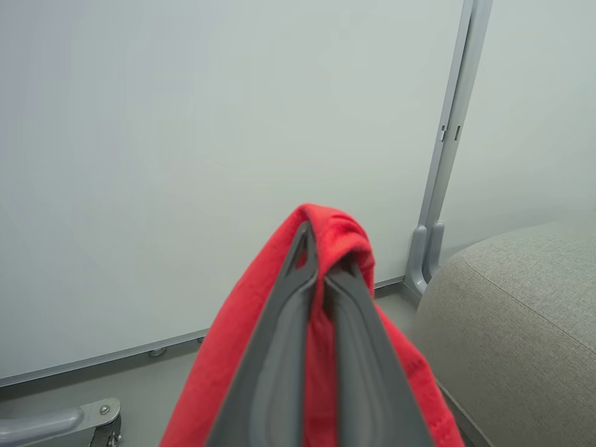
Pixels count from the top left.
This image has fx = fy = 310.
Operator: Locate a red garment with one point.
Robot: (340,232)
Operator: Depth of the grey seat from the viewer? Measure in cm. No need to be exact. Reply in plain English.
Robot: 36 centimetres.
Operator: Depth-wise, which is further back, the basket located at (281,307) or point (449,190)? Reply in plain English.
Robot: I'd need a view that shows the basket, and this one doesn't.
